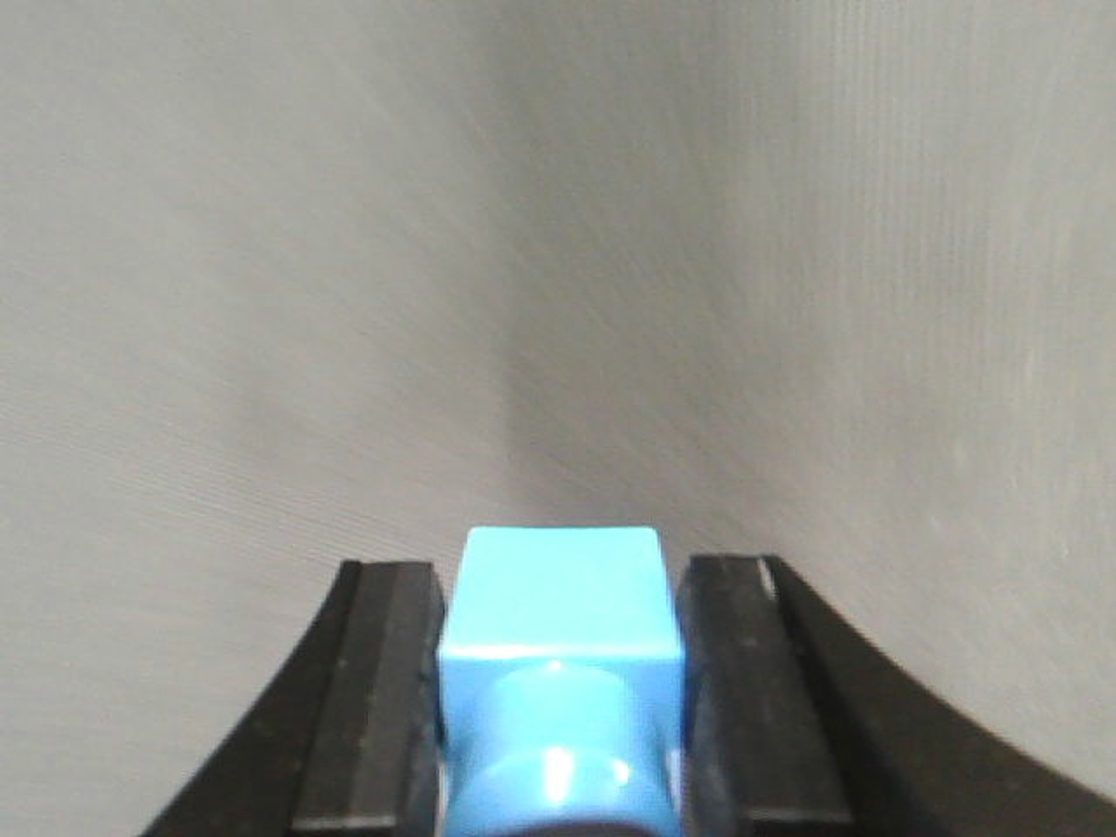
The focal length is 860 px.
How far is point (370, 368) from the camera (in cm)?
20.9
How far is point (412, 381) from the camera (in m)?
0.208
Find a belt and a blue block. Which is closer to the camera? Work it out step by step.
Belt: pixel (785, 262), depth: about 19.8 cm
Blue block: pixel (558, 607), depth: about 9.7 cm
Compare the depths: 9.7 < 19.8
Answer: blue block
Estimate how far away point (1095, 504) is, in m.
0.184
